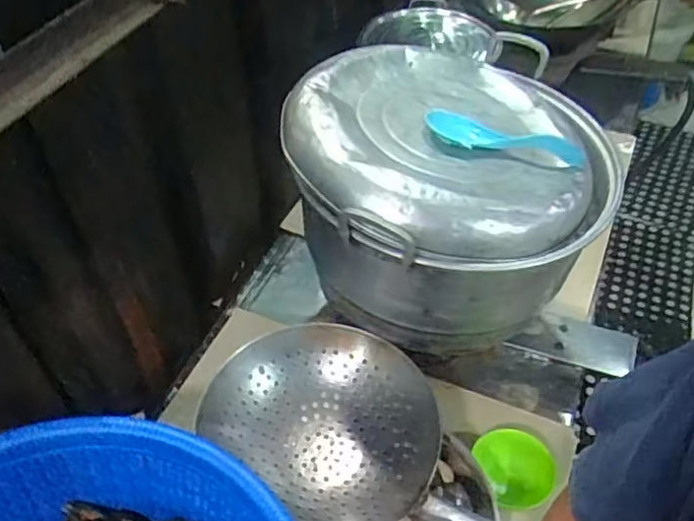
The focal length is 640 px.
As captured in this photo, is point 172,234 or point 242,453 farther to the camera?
point 172,234

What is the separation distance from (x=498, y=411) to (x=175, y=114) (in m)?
0.679

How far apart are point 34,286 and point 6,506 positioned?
0.830 ft

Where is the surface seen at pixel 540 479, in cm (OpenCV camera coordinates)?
(27.6, 31.2, 91.4)

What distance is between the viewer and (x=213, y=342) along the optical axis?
3.674 feet

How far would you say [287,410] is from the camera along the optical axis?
873mm

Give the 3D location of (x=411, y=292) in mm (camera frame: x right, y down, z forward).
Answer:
(77, 37, 755)

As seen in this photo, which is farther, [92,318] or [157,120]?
[157,120]

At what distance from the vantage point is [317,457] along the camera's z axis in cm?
83.6

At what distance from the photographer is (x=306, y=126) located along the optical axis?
739 millimetres

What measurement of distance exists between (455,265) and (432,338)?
0.165 m

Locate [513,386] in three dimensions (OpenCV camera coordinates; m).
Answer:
(0.274, 0.207, 1.055)

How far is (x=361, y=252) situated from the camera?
2.400 ft

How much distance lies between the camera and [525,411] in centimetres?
102.0

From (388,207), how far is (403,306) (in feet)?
0.506

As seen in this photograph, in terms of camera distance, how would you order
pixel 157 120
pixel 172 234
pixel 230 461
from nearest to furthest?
1. pixel 230 461
2. pixel 157 120
3. pixel 172 234

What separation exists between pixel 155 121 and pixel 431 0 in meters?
0.772

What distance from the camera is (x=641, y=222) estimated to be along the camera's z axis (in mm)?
2250

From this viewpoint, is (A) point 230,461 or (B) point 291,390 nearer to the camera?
(A) point 230,461

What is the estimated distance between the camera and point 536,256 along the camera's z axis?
709 millimetres

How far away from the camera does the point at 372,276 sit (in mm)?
768

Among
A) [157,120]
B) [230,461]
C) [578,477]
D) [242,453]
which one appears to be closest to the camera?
[578,477]

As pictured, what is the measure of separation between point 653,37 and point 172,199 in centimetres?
150.2
